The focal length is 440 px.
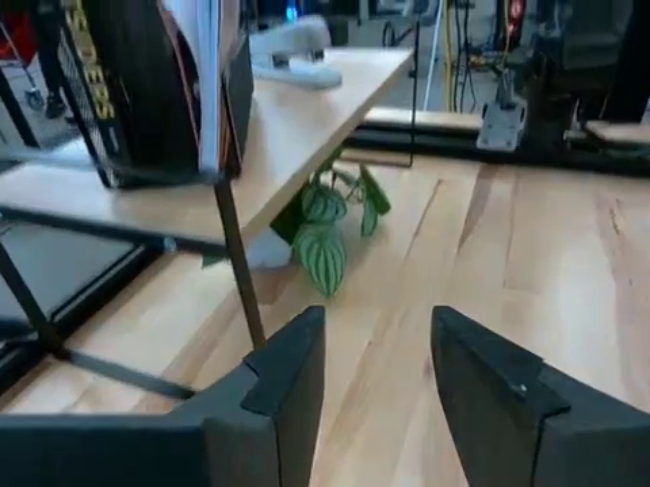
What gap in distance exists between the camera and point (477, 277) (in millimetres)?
393

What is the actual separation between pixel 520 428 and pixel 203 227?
183 millimetres

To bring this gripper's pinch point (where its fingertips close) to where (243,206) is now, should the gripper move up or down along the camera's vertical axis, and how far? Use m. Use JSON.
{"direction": "up", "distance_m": 0.040}

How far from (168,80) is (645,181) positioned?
1.756 ft

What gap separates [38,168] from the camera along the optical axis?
0.963 feet

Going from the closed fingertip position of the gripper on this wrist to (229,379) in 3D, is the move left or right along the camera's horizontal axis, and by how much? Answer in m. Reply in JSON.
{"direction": "left", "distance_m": 0.028}

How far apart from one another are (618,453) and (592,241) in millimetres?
446

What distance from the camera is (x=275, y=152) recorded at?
0.290m

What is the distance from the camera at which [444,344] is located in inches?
3.64

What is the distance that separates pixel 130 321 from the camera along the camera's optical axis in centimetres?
38.3

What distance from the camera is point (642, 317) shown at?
1.113 ft

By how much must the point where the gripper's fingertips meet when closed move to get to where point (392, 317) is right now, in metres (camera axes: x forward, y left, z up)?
(0.253, -0.042, -0.041)

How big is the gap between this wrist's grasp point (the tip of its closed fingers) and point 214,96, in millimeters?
162

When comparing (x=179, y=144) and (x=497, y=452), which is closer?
(x=497, y=452)

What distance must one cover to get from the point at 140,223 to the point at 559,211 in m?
0.427

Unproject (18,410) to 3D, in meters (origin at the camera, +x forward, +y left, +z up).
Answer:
(0.317, 0.220, -0.120)

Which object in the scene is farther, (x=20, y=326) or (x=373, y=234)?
(x=373, y=234)

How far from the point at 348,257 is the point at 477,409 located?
35.6 cm

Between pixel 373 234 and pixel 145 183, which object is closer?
pixel 145 183

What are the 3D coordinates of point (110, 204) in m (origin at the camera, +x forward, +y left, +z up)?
(0.247, 0.119, 0.021)

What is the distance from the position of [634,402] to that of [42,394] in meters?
0.416

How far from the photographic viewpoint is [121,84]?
0.780ft

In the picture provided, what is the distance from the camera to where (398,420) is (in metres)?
0.286

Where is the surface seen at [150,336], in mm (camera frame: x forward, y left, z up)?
(367, 144, -77)

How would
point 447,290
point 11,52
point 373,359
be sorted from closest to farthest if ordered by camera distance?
point 373,359 < point 447,290 < point 11,52

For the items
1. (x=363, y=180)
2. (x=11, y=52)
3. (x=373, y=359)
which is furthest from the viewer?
(x=11, y=52)

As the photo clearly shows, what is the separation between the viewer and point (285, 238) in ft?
1.144
